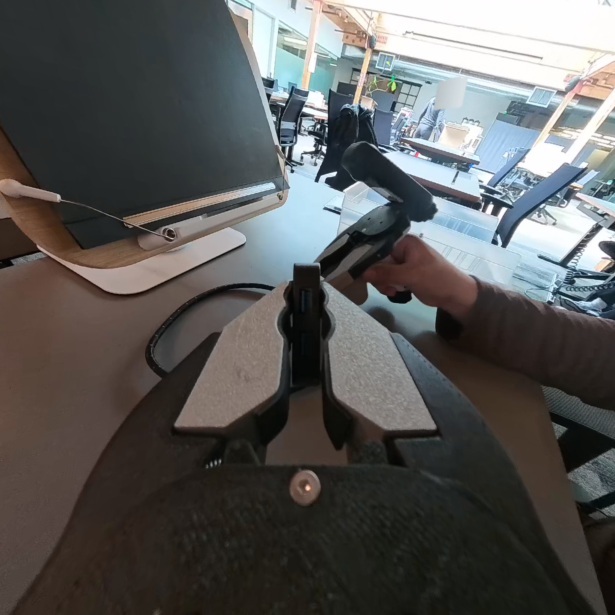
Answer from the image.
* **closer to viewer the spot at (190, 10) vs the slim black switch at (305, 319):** The slim black switch at (305, 319)
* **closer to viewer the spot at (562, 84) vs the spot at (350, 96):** The spot at (350, 96)
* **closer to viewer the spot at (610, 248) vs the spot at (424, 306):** The spot at (424, 306)
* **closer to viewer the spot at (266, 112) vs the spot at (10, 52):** The spot at (10, 52)
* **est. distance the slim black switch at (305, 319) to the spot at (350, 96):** 102.6 inches
